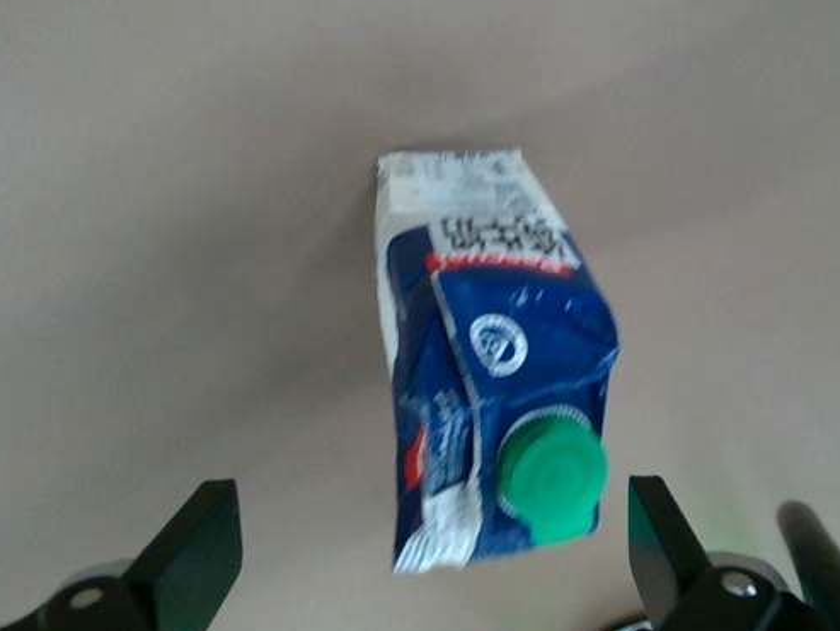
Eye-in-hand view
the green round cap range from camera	7.2 inches.
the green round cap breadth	1.2 inches.
